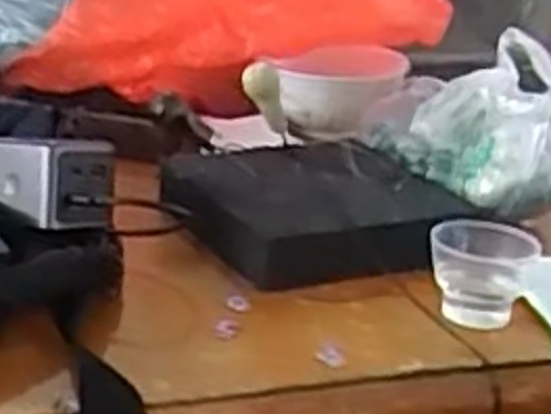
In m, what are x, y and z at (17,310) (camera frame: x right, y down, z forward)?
(-0.121, 0.048, 0.547)

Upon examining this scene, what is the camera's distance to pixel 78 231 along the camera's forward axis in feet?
2.022

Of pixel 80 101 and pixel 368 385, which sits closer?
pixel 368 385

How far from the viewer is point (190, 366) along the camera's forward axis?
0.561 m

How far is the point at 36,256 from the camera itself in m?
0.575

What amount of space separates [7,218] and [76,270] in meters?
0.070

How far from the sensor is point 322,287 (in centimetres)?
65.0

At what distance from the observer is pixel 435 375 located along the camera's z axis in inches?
22.48

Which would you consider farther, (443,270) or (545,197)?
(545,197)

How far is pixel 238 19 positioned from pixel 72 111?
0.473ft

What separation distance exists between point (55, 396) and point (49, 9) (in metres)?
0.478

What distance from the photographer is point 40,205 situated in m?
0.611

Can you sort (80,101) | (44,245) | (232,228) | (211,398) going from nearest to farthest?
1. (211,398)
2. (44,245)
3. (232,228)
4. (80,101)

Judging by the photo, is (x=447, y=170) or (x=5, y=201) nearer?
(x=5, y=201)

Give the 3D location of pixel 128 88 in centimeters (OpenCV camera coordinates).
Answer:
(-11.1, -8.9, 87.9)

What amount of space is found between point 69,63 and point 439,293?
1.246 feet

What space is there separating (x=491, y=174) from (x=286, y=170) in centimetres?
12.7

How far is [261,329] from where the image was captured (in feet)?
1.975

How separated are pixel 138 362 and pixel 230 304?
0.086 metres

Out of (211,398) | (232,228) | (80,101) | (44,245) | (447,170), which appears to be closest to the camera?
(211,398)

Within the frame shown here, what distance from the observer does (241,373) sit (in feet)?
1.816

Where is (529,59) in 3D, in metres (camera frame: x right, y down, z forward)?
(0.158, -0.092, 0.733)

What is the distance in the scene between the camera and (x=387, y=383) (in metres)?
0.564
